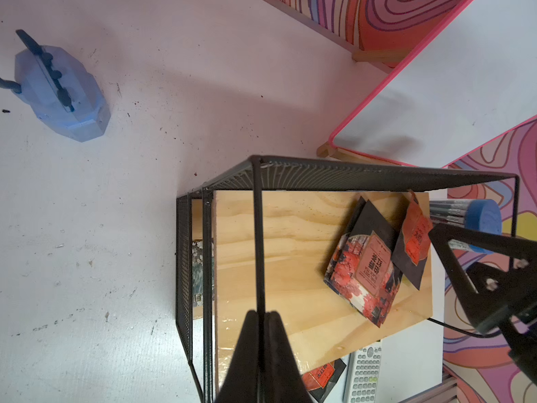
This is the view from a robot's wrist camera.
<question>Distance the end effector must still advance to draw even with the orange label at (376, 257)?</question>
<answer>4.7 in</answer>
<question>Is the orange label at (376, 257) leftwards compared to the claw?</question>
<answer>No</answer>
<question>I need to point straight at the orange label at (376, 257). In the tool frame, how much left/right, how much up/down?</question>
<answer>Right by 4.7 in; down by 2.8 in</answer>
